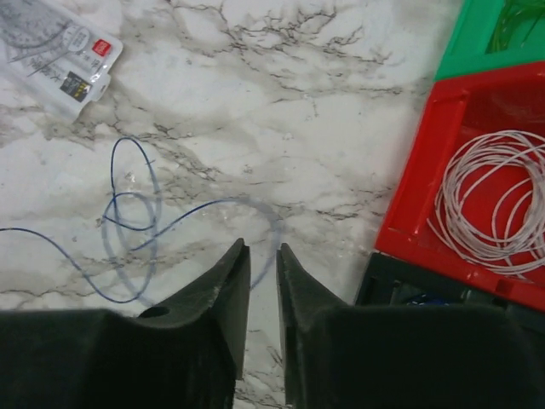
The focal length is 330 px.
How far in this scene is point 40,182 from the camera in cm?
28.3

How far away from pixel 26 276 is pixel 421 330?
333 mm

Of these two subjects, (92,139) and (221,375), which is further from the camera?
(92,139)

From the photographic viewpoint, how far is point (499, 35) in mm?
234

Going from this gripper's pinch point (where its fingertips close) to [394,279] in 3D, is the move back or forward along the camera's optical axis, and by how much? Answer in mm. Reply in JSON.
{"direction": "forward", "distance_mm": 49}

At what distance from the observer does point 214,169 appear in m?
0.266

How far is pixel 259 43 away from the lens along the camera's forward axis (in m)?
0.272

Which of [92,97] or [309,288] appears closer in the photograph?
[309,288]

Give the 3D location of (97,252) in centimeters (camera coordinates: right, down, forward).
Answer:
(-14.5, 3.7, 27.1)

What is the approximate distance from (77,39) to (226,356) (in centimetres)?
31.1

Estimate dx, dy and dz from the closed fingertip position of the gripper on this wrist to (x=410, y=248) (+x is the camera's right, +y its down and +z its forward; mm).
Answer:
(86, 5, 47)

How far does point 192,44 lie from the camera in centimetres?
27.9

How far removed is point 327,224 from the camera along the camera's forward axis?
0.252 meters

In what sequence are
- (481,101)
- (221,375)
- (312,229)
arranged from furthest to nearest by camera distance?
(312,229), (481,101), (221,375)

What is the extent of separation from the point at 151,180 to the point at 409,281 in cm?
20.6

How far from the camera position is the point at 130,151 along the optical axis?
276 millimetres

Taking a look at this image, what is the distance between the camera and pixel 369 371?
0.029m

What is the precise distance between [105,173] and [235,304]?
21.6 cm

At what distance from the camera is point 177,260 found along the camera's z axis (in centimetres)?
26.3

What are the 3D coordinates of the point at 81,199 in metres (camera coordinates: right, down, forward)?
(-0.162, -0.006, 0.277)

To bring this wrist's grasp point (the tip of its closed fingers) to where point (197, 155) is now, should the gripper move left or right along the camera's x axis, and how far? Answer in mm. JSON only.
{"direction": "left", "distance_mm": 56}

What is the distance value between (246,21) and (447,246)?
0.774 feet

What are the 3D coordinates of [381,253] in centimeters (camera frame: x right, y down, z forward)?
(6.8, 3.0, 21.1)

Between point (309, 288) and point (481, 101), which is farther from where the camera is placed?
point (481, 101)

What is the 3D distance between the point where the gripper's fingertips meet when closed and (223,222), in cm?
11.8

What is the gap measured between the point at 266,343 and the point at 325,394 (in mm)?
226

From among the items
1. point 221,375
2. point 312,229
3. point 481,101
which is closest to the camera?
point 221,375
